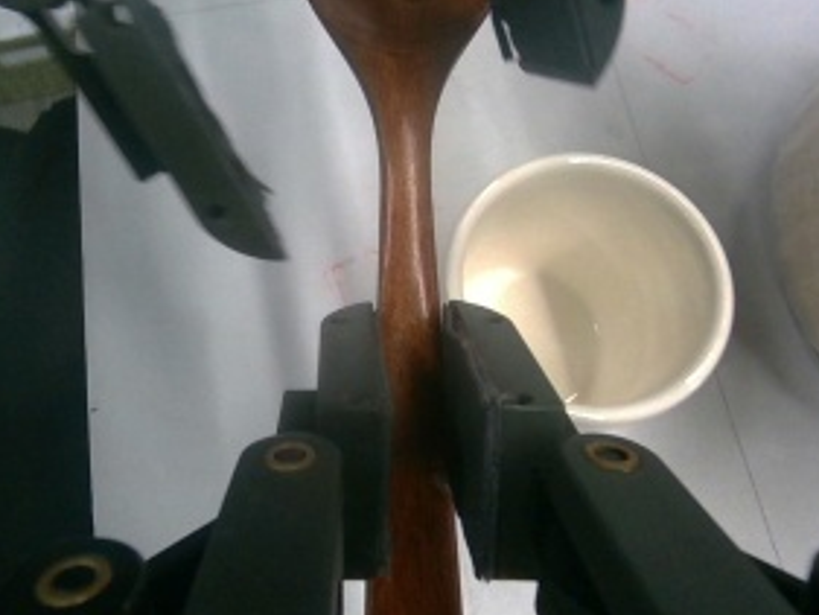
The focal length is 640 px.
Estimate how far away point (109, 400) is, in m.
0.203
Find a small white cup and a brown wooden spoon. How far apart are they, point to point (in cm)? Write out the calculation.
Small white cup: at (584, 252), depth ≈ 18.0 cm
Brown wooden spoon: at (400, 16), depth ≈ 9.7 cm
Gap in the image plane ≈ 6.5 cm
Depth gap = 18.0 - 9.7 = 8.3 cm
Total distance = sqrt(gap in the image plane^2 + depth gap^2) = sqrt(6.5^2 + 8.3^2) = 10.5 cm
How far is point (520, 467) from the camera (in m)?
0.073
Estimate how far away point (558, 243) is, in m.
0.182
